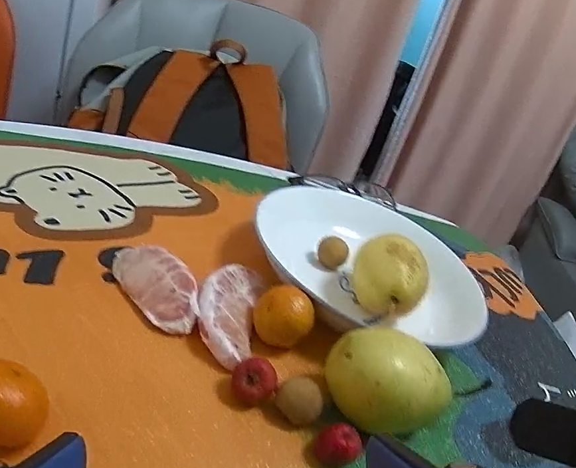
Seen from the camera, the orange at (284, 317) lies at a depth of 30 cm.
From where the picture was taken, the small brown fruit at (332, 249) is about 41 cm away.
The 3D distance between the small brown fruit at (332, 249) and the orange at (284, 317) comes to 12 cm.
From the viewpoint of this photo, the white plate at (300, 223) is 43 cm away.
